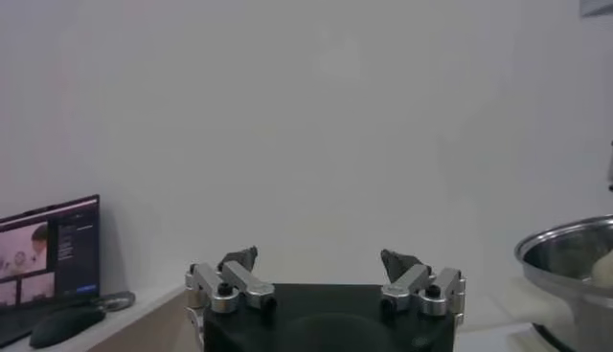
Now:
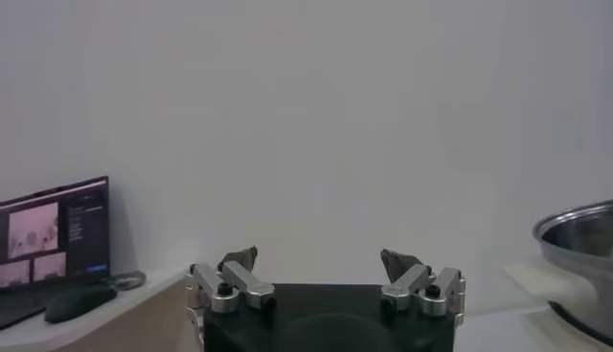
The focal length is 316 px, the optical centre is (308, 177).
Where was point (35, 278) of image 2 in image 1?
[22, 300]
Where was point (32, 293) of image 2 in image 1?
[17, 315]
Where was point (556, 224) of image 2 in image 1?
[536, 243]
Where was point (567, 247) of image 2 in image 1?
[546, 268]
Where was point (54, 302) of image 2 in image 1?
[40, 325]
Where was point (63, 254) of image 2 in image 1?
[52, 275]
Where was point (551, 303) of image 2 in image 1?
[534, 324]
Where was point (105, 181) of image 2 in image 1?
[96, 200]
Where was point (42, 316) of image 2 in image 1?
[27, 340]
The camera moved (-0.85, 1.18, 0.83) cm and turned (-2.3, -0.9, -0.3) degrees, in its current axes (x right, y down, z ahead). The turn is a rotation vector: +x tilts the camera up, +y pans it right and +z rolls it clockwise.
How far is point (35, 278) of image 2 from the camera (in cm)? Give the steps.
In image 1: (22, 300)
Lens distortion: small
Corrected for the turn = (22, 300) rotated by (2.3, 0.9, 0.3) degrees = (34, 283)
Parallax in y = 283 - 278 = 5 px, too small to triangulate
Depth by eye ≈ 77.8 cm
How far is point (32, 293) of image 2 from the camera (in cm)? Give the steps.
In image 1: (17, 315)
Lens distortion: small
Corrected for the turn = (17, 315) rotated by (2.3, 0.9, 0.3) degrees = (30, 297)
Parallax in y = 297 - 293 = 4 px, too small to triangulate
Depth by eye ≈ 74.8 cm
